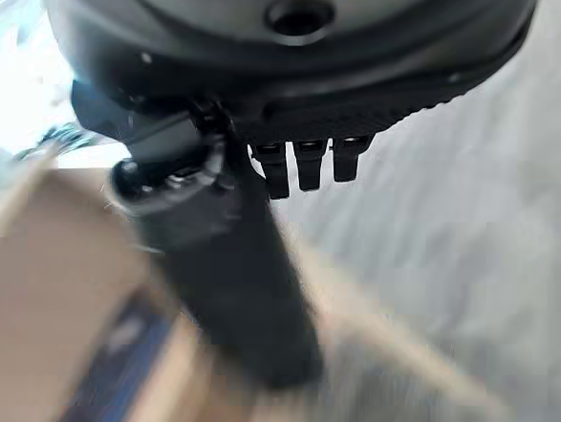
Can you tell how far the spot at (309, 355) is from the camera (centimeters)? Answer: I'd say 10.8 centimeters.
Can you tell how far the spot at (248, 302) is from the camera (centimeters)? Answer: I'd say 8.7 centimeters.
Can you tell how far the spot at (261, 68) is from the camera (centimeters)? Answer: I'd say 5.4 centimeters.
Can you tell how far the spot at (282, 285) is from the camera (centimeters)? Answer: I'd say 8.8 centimeters.
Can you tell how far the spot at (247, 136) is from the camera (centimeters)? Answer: I'd say 7.2 centimeters.
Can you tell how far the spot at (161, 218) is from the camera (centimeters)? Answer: I'd say 6.5 centimeters.
